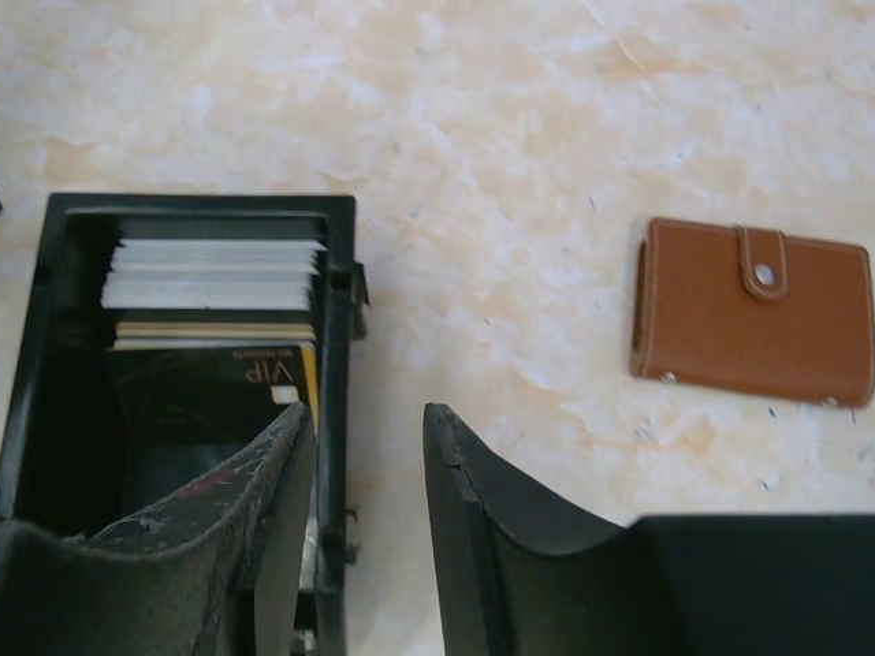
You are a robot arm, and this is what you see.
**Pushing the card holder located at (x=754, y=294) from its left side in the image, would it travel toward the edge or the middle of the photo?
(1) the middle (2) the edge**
2

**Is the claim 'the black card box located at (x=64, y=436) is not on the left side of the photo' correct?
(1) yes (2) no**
2

